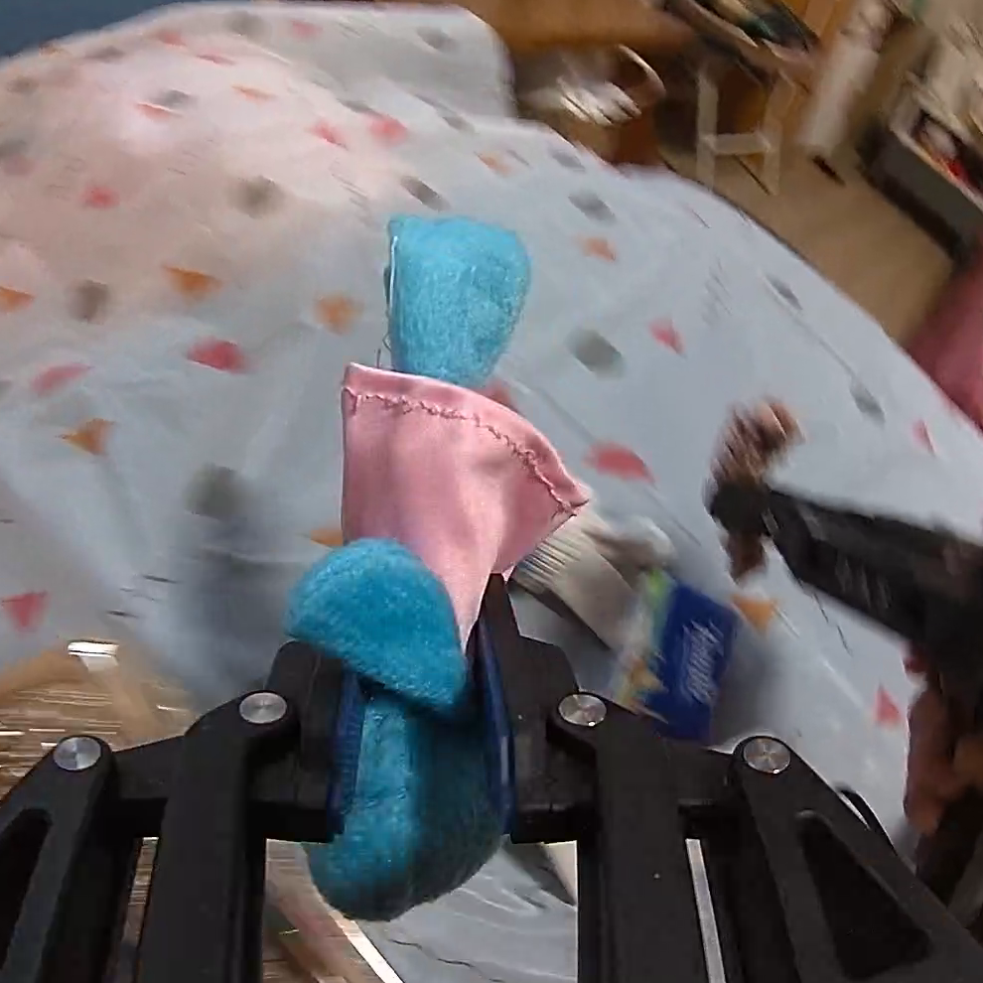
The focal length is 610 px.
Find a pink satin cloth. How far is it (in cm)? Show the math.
Position in the image: (447, 473)
Opposite edges: (342, 403), (523, 557)
Size in pixels = sqrt((523 - 342)^2 + (557 - 403)^2) = 238 px
Actual size: about 4.9 cm
Distance from the camera = focal length * actual size / size in pixels = 610 * 4.9 / 238 = 12.6 cm
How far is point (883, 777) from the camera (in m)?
0.23
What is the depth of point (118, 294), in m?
0.38
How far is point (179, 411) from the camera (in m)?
0.33
